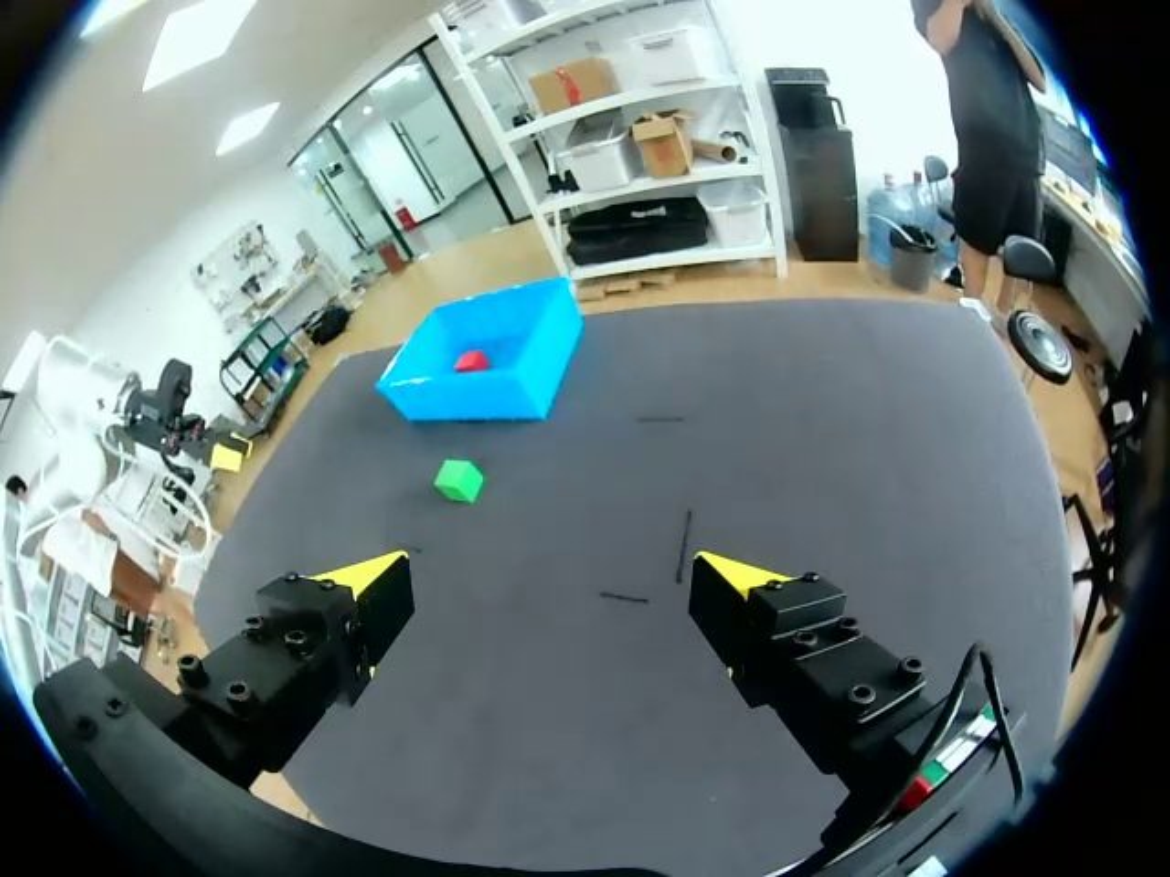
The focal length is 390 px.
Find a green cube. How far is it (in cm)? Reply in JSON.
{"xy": [459, 479], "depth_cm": 35.3}
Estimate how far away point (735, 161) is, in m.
1.231
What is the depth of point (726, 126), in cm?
132.5
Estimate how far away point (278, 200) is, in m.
3.009
